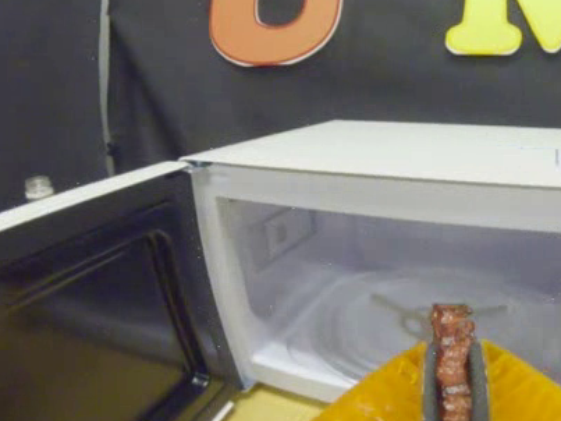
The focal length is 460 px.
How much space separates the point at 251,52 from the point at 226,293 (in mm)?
570

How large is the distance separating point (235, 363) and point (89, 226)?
8.06 inches

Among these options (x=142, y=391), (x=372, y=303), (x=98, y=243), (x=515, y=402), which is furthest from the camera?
(x=372, y=303)

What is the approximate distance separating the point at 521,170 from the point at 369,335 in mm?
244

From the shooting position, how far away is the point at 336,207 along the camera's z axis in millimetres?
290

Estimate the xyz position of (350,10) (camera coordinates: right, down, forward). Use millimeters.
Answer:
(97, -376, 674)

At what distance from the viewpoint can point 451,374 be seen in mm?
114

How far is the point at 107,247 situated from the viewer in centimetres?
26.7

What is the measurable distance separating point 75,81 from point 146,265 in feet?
2.165

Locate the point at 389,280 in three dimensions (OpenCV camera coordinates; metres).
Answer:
(0.119, 0.091, 0.489)

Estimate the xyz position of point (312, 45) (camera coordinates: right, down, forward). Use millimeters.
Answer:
(41, -312, 709)

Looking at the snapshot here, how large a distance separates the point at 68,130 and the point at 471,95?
741 mm

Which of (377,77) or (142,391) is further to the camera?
(377,77)

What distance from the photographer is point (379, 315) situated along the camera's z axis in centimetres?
44.0

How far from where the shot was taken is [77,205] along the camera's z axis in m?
0.243

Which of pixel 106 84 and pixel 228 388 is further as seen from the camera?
pixel 106 84

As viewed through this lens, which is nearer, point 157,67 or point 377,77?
point 377,77

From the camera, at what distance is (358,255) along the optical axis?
1.719ft

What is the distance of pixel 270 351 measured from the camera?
0.401 meters

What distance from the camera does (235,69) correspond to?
0.806 meters

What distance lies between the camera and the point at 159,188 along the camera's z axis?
11.77 inches

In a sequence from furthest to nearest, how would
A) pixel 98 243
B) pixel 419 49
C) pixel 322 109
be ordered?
pixel 322 109
pixel 419 49
pixel 98 243

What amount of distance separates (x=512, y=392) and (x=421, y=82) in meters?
0.647
